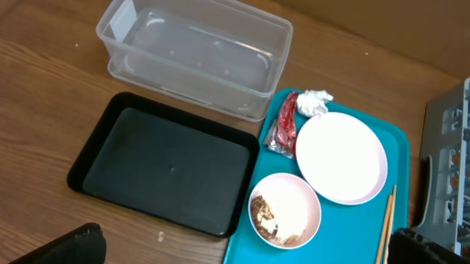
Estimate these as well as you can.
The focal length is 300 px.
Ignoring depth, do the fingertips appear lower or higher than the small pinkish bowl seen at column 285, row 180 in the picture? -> lower
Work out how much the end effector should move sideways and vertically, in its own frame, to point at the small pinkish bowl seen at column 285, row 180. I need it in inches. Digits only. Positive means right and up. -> (2.5, -8.6)
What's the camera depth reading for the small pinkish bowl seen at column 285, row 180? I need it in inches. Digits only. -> 19.9
